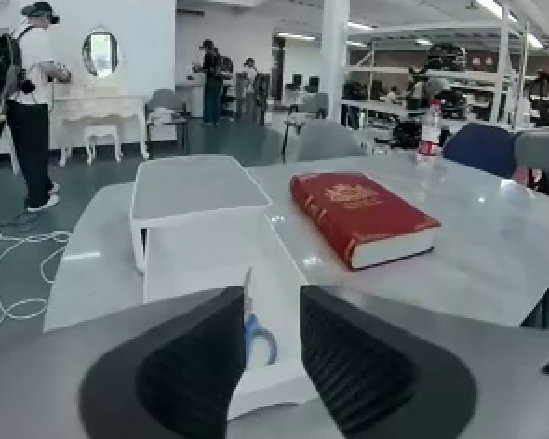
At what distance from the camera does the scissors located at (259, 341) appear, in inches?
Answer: Depth: 11.6 inches.
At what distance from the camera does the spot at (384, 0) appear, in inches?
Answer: Depth: 139.7 inches.
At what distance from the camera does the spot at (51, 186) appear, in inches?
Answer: Depth: 77.3 inches.
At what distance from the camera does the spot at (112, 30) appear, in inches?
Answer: Depth: 95.8 inches.
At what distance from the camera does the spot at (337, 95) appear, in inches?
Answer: Depth: 124.1 inches.
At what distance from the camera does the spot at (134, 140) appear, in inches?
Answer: Depth: 122.4 inches.
